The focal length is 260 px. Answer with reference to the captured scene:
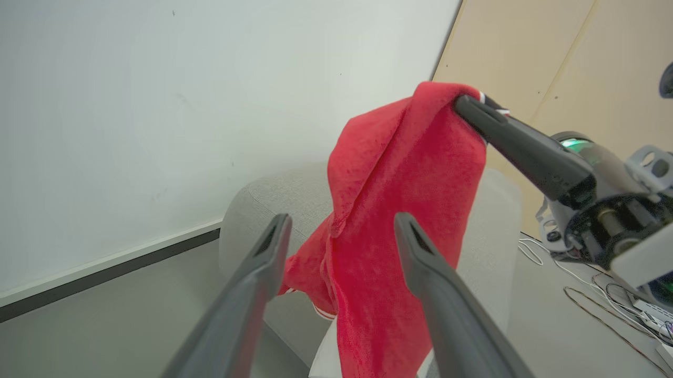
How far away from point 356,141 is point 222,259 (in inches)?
20.30

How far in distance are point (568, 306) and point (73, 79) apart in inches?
65.46

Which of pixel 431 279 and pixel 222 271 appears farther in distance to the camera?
pixel 222 271

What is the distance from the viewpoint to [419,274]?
0.081 m

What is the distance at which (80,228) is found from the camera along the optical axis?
0.522 m

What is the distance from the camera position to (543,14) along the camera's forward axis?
1.097m

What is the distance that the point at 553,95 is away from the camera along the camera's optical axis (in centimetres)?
117.5

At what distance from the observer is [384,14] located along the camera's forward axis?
37.01 inches

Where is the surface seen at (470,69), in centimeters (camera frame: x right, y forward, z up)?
(71.2, 133.0, 69.1)

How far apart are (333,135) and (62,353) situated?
973 mm

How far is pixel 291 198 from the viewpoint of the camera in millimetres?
510

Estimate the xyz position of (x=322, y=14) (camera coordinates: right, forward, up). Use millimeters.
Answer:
(-40, 736, 540)

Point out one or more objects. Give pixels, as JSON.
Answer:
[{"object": "hanging cloth", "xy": [388, 209]}]

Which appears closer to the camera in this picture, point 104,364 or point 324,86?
point 104,364

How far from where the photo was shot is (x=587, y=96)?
3.637 feet

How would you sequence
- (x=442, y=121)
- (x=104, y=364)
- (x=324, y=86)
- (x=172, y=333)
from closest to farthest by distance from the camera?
1. (x=442, y=121)
2. (x=104, y=364)
3. (x=172, y=333)
4. (x=324, y=86)

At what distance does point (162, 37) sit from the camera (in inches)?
18.88

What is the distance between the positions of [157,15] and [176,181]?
1.175ft
